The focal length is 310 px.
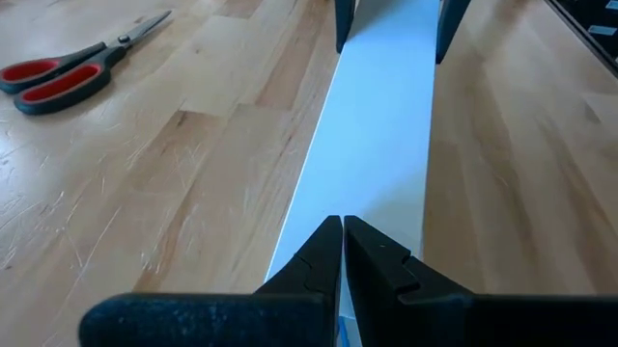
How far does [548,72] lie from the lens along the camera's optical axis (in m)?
0.326

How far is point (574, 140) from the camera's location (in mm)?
251

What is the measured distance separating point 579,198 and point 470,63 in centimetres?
18.1

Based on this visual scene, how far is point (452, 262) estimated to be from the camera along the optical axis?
0.562ft

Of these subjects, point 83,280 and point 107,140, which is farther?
point 107,140

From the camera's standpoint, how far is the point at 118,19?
0.348m

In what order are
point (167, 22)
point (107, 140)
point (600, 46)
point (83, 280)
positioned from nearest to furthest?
1. point (83, 280)
2. point (107, 140)
3. point (167, 22)
4. point (600, 46)

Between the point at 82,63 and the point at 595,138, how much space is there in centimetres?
43.4

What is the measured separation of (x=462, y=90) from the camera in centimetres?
29.2

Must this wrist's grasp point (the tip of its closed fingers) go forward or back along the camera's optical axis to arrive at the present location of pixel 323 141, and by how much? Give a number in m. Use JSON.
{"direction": "forward", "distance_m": 0.025}

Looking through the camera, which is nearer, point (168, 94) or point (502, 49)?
point (168, 94)

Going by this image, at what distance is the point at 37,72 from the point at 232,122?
17.9 centimetres

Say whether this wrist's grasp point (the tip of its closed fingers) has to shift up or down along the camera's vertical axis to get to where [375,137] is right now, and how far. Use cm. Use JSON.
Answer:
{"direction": "up", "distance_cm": 3.6}

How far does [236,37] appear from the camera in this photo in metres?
0.334

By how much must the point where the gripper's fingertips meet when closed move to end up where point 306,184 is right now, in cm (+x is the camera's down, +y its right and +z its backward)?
(-1.6, -1.2, -1.3)

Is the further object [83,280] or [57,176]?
[57,176]

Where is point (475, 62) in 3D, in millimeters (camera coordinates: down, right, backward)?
(-122, 175, -331)

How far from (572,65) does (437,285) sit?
0.412m

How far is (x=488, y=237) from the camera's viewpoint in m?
0.183

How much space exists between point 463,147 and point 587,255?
0.099 m

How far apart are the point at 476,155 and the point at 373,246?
18.9cm

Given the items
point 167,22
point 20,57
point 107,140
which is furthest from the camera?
point 167,22

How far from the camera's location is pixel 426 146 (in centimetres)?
12.9

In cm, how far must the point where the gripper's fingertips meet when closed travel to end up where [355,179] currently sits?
2.3

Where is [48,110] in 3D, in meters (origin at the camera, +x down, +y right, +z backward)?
(-0.049, -0.196, -0.231)

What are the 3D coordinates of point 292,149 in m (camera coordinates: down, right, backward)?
(-0.019, -0.013, -0.223)

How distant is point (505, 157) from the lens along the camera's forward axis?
0.760 feet
